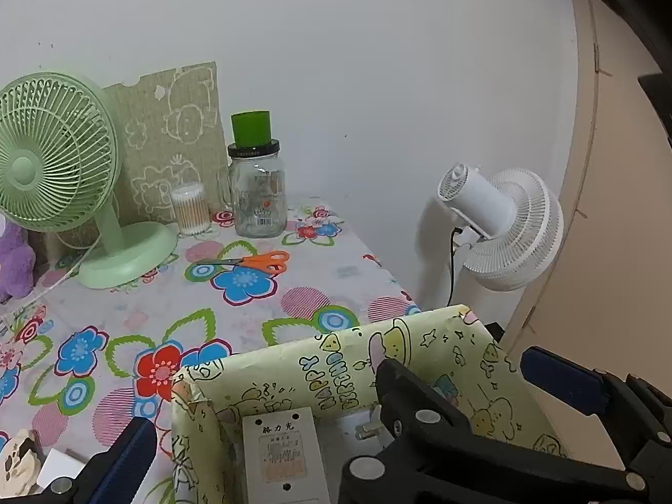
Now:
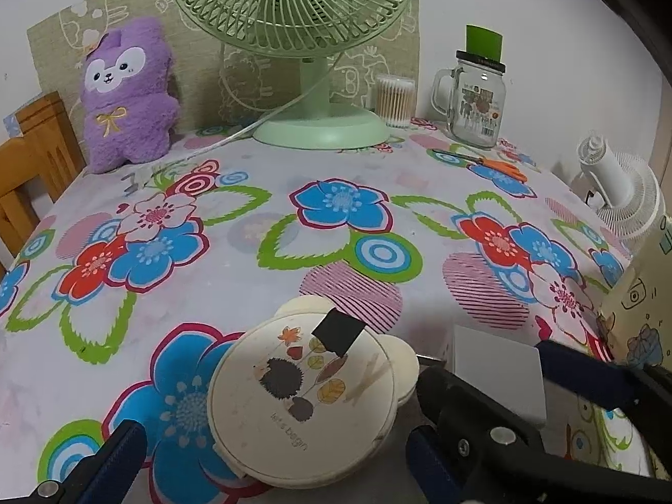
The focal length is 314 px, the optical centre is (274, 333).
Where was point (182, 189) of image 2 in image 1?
[23, 335]
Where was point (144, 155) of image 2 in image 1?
[18, 293]
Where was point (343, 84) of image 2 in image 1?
[159, 198]
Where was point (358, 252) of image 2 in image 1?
[66, 393]
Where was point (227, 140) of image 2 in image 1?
[64, 279]
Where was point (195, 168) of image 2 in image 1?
[36, 312]
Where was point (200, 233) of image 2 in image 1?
[18, 376]
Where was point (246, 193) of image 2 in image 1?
[44, 344]
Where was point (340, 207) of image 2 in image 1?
[76, 356]
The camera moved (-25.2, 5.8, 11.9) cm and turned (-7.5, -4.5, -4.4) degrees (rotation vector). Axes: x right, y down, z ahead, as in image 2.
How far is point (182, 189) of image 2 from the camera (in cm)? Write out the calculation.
Same point in image 1: (23, 335)
Lens distortion: too large to triangulate
Depth by eye ≈ 25.2 cm
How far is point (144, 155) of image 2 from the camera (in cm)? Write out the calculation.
Same point in image 1: (18, 293)
Lens distortion: too large to triangulate
Depth by eye ≈ 31.4 cm
